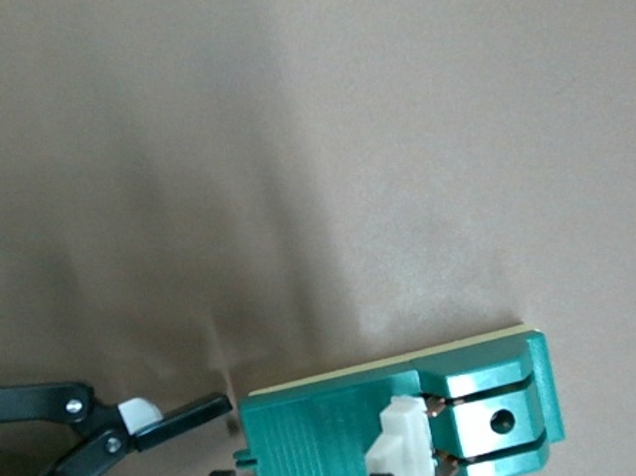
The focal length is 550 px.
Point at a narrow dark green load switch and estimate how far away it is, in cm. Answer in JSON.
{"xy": [485, 385], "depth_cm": 18.5}
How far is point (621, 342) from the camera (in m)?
0.23
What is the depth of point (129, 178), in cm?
22.2
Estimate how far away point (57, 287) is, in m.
0.23
